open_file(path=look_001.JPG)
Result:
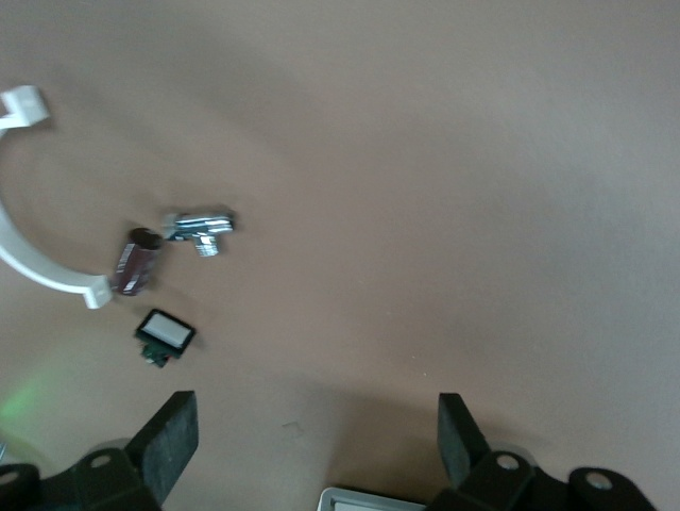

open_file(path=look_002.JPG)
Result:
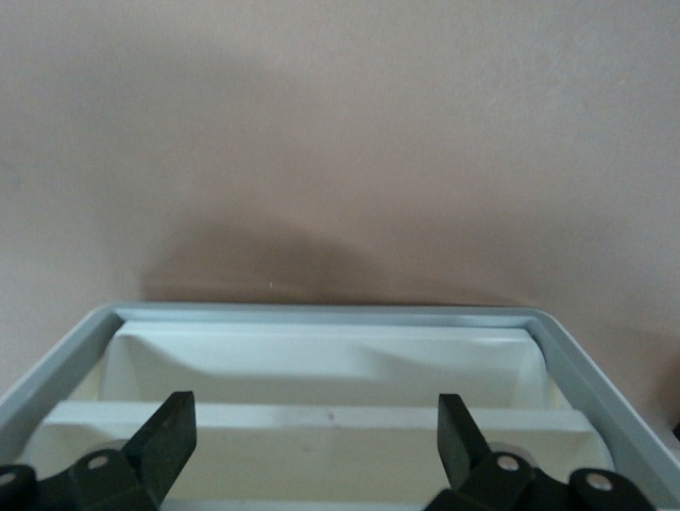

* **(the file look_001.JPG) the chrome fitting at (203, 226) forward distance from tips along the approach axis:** 0.186 meters
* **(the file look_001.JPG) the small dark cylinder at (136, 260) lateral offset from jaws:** 0.173 meters to the left
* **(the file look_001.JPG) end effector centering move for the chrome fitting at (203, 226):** 0.107 meters to the left / 0.074 meters up
